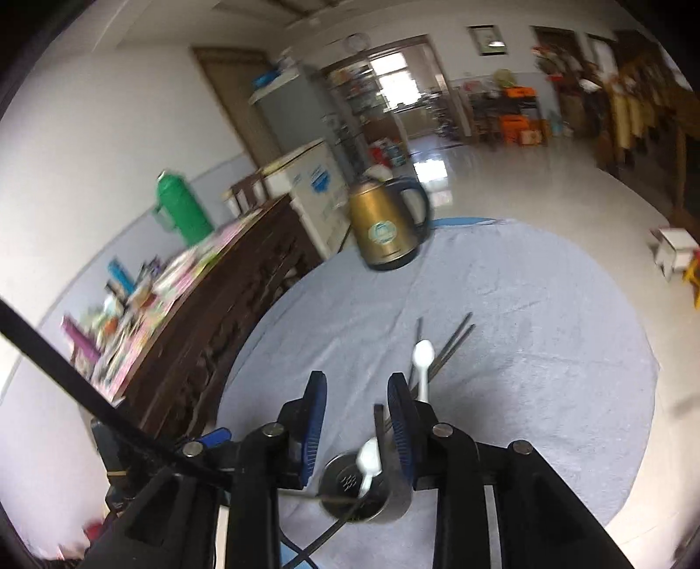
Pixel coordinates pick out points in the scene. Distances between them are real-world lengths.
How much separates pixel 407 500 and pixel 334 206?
89.69 inches

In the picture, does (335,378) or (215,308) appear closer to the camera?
(335,378)

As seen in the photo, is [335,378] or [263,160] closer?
[335,378]

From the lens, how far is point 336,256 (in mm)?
784

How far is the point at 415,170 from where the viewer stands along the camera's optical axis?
3160 millimetres

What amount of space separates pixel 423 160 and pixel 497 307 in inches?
149.42

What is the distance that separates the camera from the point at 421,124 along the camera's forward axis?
12.658 feet

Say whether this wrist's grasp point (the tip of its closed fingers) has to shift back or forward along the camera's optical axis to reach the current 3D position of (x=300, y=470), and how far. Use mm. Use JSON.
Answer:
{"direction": "back", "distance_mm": 58}

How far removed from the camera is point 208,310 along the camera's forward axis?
22.63 inches

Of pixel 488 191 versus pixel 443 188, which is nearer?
pixel 488 191

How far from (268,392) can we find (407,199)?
535mm

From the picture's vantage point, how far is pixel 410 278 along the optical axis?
0.58 m

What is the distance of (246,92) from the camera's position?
210.0 cm

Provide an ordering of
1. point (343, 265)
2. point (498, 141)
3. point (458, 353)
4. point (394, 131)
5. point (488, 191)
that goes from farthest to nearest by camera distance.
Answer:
1. point (394, 131)
2. point (498, 141)
3. point (488, 191)
4. point (343, 265)
5. point (458, 353)

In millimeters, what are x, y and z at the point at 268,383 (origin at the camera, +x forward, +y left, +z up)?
(519, 176, -154)

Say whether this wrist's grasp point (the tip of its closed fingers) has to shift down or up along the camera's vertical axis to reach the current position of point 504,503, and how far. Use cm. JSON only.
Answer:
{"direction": "down", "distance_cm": 2.1}

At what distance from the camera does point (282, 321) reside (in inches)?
25.88

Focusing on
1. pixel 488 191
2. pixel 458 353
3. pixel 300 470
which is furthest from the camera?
pixel 488 191

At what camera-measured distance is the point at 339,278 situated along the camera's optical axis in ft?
2.27

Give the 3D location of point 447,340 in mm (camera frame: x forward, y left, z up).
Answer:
(425, -154, -54)

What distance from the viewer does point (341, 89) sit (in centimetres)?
333.3

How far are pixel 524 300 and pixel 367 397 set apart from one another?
0.32 meters

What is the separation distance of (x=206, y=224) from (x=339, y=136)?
93.37 inches

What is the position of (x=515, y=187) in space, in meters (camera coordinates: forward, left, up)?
(1.955, -1.470, 1.106)

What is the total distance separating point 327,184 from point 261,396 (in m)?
2.08

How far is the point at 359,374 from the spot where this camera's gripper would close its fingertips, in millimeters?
330

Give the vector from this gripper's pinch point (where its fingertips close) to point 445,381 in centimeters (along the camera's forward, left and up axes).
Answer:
(24.6, -13.4, -7.2)
